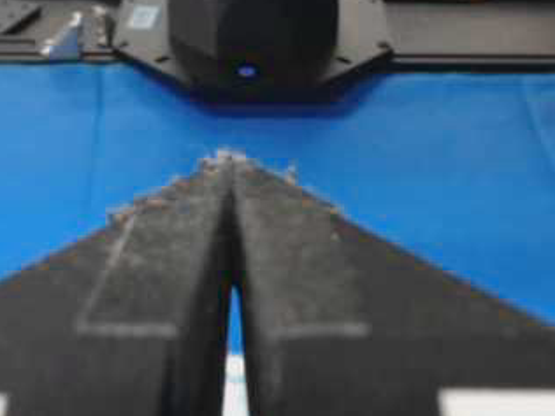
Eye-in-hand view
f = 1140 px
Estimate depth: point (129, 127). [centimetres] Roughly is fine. Around 74 cm.
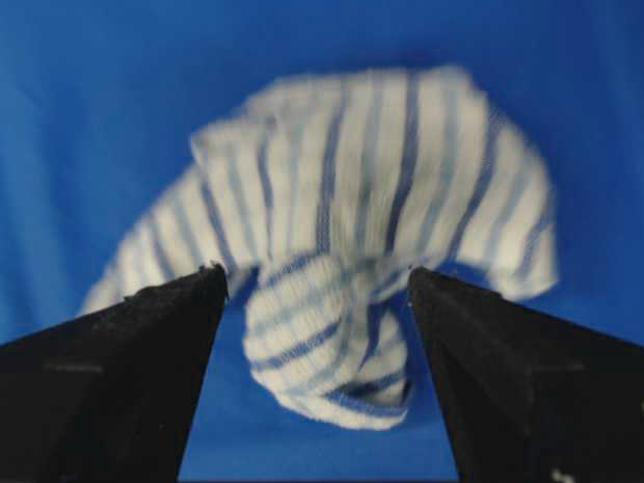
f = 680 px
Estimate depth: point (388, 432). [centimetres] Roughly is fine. Around 29 cm.
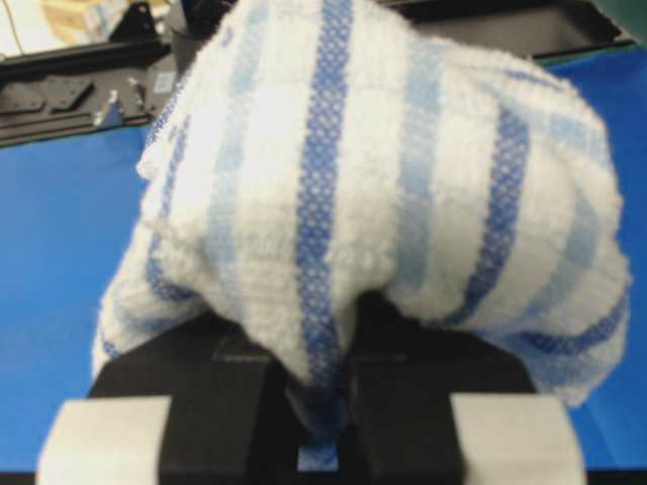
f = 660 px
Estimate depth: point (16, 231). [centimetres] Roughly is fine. Around 56 cm.
